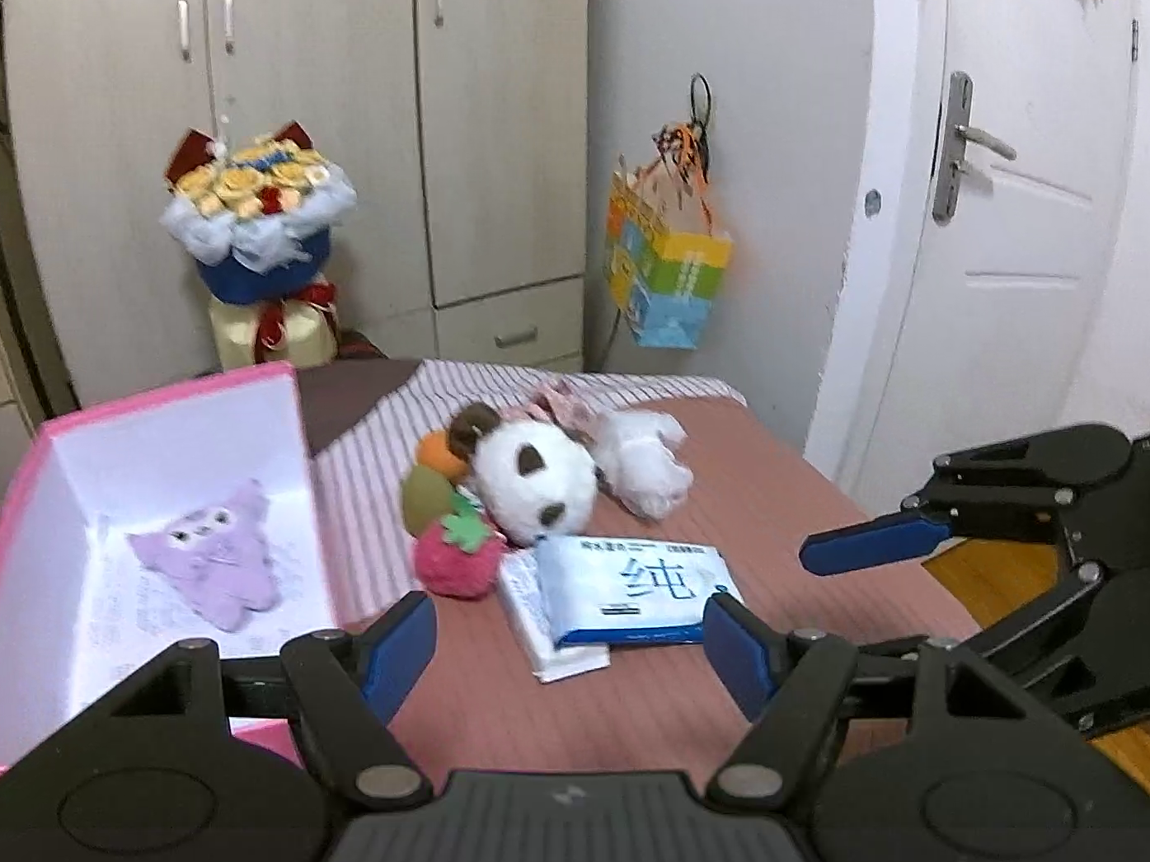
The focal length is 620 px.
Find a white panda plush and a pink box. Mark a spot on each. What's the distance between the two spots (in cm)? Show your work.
White panda plush: at (537, 489), depth ≈ 37.5 cm
Pink box: at (65, 611), depth ≈ 30.0 cm
Offset in the image plane ≈ 32.6 cm
Depth offset = 37.5 - 30.0 = 7.5 cm
Total distance = √(offset in the image plane² + depth offset²) = √(32.6² + 7.5²) = 33.5 cm
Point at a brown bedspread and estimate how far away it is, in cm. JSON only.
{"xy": [477, 712], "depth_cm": 30.6}
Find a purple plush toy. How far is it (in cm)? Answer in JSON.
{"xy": [212, 555], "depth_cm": 34.1}
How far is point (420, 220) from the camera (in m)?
1.040
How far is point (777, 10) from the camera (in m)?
0.631
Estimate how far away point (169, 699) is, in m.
0.070
